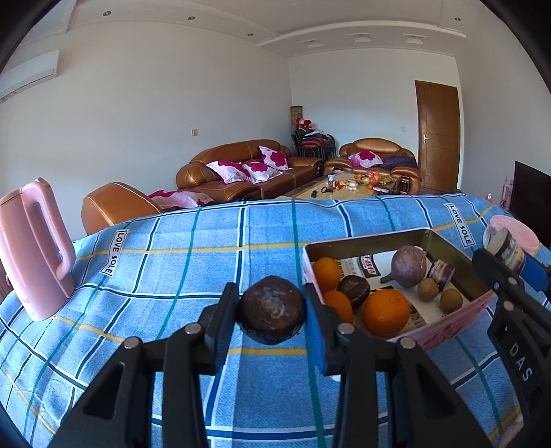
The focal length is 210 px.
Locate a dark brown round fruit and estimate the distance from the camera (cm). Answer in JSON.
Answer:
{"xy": [272, 316], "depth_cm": 9.7}

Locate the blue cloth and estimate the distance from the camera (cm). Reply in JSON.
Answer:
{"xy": [206, 241], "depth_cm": 30.6}

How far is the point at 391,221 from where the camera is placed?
294mm

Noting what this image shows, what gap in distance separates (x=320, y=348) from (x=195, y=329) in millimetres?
50

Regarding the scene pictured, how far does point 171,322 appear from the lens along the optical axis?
206 mm

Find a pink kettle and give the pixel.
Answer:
[34, 247]

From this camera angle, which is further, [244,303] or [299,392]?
[299,392]

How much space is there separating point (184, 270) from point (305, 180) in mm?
2729

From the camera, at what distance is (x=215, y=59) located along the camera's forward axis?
218.5cm

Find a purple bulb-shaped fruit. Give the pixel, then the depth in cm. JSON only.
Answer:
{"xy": [407, 266], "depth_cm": 19.2}

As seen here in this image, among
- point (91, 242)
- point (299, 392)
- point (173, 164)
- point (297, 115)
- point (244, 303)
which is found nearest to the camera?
point (244, 303)

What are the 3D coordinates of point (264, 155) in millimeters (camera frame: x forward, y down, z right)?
(2842, -1140, -72)

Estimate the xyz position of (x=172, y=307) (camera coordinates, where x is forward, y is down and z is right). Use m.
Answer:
(0.227, 0.087, -0.118)

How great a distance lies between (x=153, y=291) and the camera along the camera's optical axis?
0.835 ft

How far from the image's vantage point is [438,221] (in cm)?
27.7

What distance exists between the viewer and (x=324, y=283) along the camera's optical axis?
0.216 metres

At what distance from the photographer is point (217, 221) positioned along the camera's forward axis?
0.321 meters

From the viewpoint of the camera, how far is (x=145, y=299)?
0.784 feet

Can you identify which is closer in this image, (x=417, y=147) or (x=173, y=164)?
(x=173, y=164)

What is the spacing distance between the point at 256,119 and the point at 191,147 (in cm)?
138.5

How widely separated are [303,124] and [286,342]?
4.092 m

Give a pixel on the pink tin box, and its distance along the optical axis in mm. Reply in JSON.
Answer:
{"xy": [365, 238], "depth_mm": 248}
